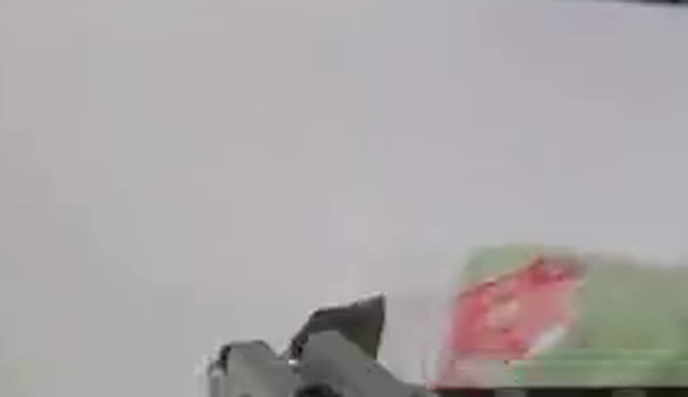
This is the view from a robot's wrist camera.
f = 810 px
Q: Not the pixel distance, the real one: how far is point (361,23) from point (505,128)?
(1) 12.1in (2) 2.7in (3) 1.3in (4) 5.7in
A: (4)
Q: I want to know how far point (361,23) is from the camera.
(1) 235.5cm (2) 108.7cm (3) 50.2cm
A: (3)
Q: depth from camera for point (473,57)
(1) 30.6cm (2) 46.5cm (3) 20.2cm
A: (2)
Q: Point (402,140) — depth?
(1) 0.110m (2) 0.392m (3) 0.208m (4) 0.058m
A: (2)
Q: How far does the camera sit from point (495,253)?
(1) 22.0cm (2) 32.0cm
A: (2)
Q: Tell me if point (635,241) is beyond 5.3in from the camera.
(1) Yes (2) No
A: (1)
